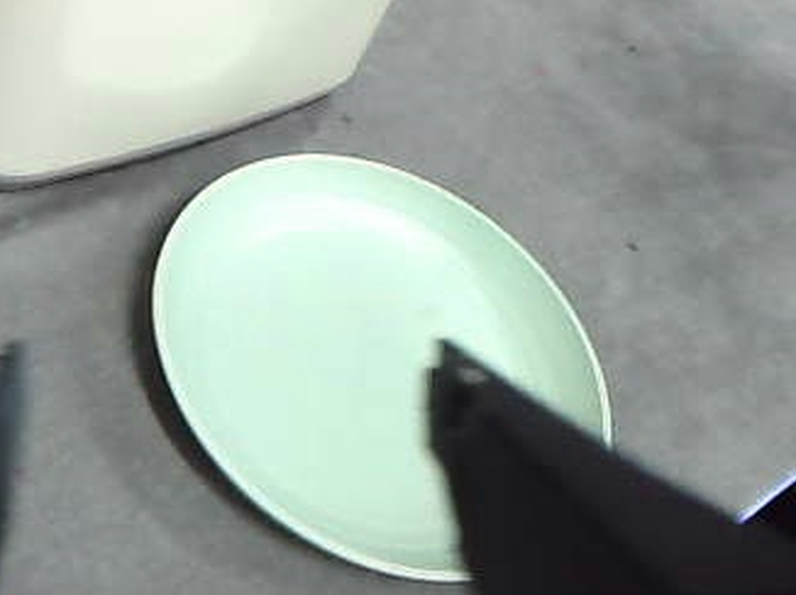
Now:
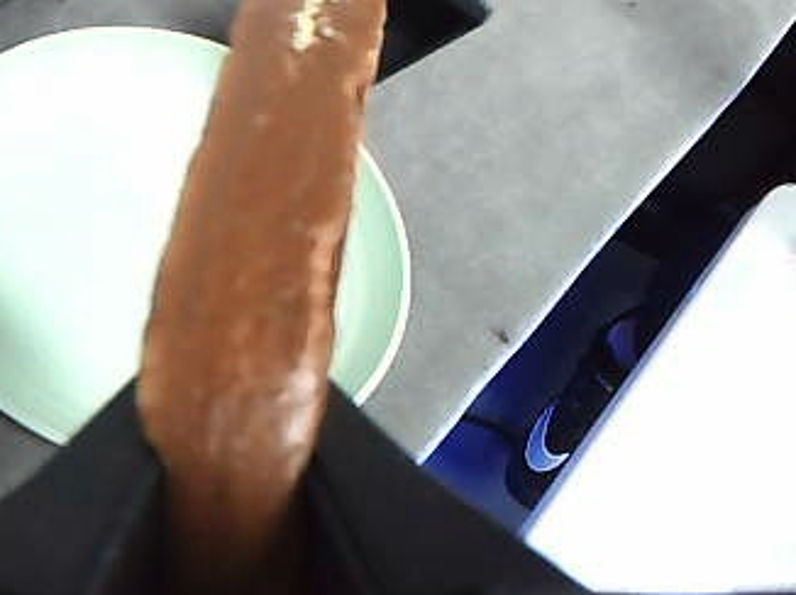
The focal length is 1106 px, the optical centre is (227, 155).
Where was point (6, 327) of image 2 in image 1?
[225, 398]
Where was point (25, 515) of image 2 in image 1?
on the gripper
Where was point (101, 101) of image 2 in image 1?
[337, 223]
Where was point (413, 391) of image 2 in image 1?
hidden
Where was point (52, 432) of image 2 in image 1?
[254, 501]
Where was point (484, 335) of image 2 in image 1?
hidden
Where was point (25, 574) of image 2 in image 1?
on the gripper
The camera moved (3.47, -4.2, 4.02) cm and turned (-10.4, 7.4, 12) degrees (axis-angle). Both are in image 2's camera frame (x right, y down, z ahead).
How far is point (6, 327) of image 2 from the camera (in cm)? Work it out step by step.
Match in image 1: (225, 398)
Lens distortion: small
Without the rotation = (225, 398) rotated by (10.4, -7.4, -12) degrees = (113, 205)
Parallax in y = 205 − 327 = -122 px
Pixels from centre = 205 − 155 = 50 px
Depth = (focal length × move down − pixels from centre × move ahead) / parallax = (1106 × (-4.2) − 50 × 4.02) / (-122) = (-4645.2 − 201) / (-122) = -4846.2 / (-122) = 39.7 cm
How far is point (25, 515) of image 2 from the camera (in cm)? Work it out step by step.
Match in image 1: it moves with the camera, so can't triangulate
Estimated depth ≈ 8.9 cm
